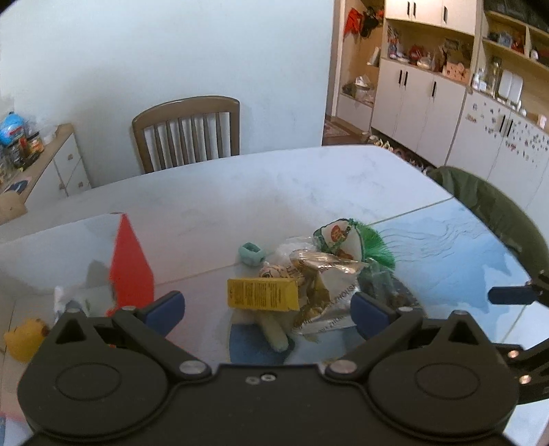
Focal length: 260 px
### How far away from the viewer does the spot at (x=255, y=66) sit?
99.3 cm

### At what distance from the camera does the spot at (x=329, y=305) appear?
24.9 cm

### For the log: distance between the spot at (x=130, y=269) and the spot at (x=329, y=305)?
20.3 cm

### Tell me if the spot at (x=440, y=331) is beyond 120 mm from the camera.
no

